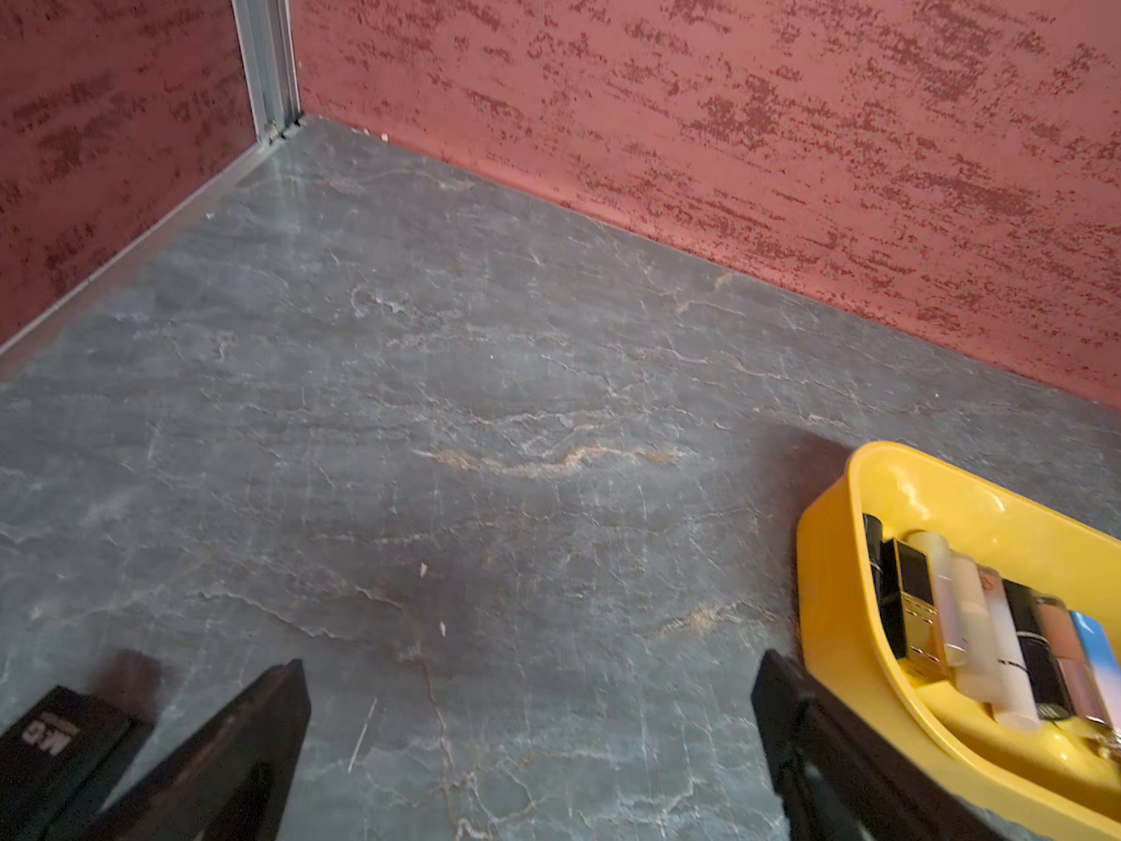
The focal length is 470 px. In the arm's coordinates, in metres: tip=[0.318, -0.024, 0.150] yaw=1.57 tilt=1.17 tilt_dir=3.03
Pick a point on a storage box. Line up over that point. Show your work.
Storage box: at (995, 523)
Where the gripper would land: (452, 761)
Gap right in the image ≈ 0.323 m
Gap up in the image ≈ 0.115 m
Image right, in the arm's axes = (cos(yaw), sin(yaw)) = (cos(1.57), sin(1.57)) = (0.001, 1.000)
Image up, in the arm's axes = (-sin(yaw), cos(yaw)) = (-1.000, 0.001)
Move = gap right × image right + gap up × image up = 0.323 × (0.001, 1.000) + 0.115 × (-1.000, 0.001) = (-0.115, 0.323) m
Goal = tip + move = (0.318, -0.024) + (-0.115, 0.323) = (0.203, 0.299) m
Distance to move = √((-0.115)² + 0.323²) = 0.343 m
Lined up before moving (within 0.02 m)? 0.343 ≥ 0.02, so no
